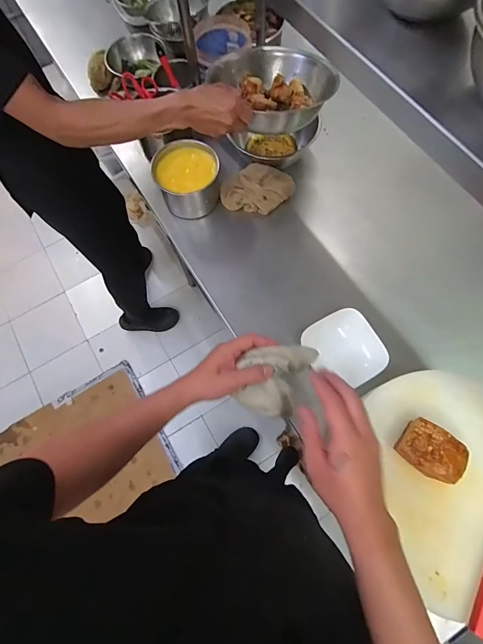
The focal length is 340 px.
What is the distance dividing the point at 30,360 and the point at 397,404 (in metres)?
1.659

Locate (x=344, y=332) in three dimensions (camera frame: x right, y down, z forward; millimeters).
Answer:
(205, 22, 684)

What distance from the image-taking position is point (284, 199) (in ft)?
2.744

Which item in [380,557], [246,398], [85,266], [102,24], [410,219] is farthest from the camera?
[85,266]

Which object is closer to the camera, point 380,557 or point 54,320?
point 380,557

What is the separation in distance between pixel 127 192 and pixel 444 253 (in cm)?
142.4

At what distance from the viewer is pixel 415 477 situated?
0.553 metres

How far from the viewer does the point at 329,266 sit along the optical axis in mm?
805

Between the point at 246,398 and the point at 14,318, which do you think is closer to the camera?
the point at 246,398

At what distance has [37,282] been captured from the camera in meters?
1.832

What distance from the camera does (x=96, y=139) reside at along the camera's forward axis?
0.636 m

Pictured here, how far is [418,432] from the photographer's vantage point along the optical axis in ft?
1.737

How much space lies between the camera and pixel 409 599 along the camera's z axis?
348 millimetres

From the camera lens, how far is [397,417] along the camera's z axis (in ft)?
1.910

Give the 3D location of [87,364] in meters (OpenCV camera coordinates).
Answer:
(-0.732, 0.203, 1.626)

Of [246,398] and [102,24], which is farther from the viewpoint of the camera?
[102,24]

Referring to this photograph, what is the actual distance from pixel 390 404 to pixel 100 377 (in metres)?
1.357

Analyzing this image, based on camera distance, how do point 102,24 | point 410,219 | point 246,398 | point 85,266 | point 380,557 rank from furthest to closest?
point 85,266 → point 102,24 → point 410,219 → point 246,398 → point 380,557

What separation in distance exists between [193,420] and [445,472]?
44.34 inches

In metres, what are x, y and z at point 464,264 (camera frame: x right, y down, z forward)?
(0.491, -0.126, 0.752)

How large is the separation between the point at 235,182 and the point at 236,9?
1.758ft

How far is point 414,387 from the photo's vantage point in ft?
1.960

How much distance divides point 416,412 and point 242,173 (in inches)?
25.27
